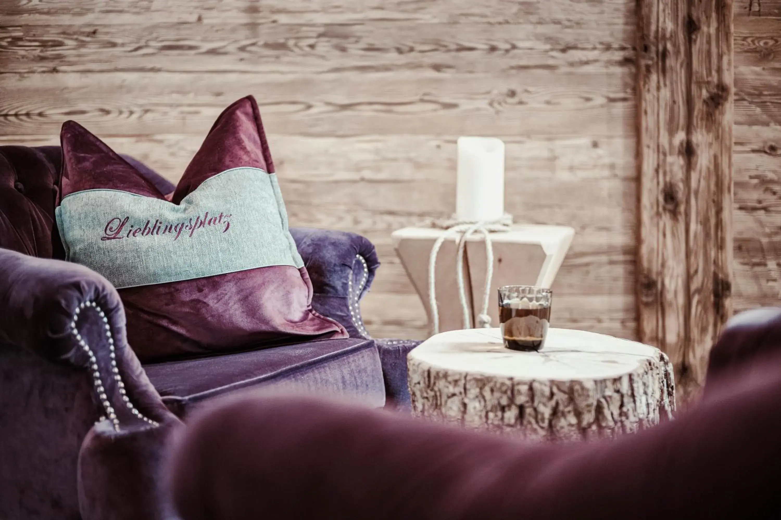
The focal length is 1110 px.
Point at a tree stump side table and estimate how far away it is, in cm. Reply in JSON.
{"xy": [541, 384], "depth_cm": 166.4}
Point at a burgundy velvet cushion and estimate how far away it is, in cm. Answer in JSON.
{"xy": [212, 295], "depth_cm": 197.1}
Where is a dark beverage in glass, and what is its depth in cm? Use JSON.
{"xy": [524, 316], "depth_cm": 180.6}
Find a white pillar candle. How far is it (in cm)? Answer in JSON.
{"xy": [480, 179], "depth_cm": 250.8}
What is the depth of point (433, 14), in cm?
292.6
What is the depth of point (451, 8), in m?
2.920
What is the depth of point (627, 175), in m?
2.917
